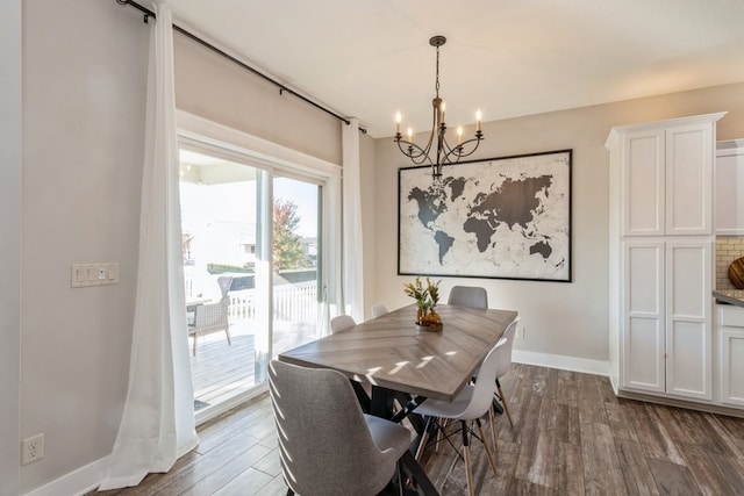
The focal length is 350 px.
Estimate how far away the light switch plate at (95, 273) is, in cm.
193.4
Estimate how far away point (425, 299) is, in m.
2.408
